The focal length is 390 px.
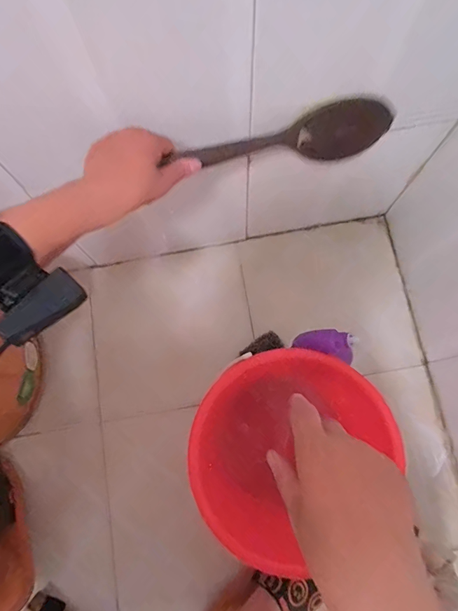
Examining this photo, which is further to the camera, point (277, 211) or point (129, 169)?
point (277, 211)

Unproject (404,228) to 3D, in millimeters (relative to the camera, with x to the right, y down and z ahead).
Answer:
(327, -144, 735)

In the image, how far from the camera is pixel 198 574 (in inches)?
27.83

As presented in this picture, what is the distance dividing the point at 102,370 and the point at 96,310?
11.9 centimetres

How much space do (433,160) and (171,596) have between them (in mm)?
848

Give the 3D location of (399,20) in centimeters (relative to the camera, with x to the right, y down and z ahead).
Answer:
(17.2, -28.7, 39.7)

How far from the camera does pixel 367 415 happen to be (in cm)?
48.4

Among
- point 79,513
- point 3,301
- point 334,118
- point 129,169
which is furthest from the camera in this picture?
point 79,513

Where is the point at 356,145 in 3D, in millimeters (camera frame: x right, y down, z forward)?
(160, -202, 496)

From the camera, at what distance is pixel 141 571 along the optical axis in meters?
0.694

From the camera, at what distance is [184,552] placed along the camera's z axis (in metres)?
0.717

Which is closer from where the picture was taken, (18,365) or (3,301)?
(3,301)

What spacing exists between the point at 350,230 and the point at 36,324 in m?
0.618

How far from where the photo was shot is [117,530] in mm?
706

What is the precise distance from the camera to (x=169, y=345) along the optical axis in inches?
31.43

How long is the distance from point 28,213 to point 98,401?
52.2 centimetres

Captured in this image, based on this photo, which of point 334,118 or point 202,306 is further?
point 202,306

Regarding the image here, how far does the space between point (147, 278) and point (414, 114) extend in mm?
531

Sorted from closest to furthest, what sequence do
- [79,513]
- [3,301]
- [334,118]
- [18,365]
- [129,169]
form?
[3,301] → [129,169] → [334,118] → [18,365] → [79,513]

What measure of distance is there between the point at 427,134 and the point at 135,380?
2.133 ft

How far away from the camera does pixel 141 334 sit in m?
0.797

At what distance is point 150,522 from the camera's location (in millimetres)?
723

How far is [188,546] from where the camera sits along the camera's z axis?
0.721 metres
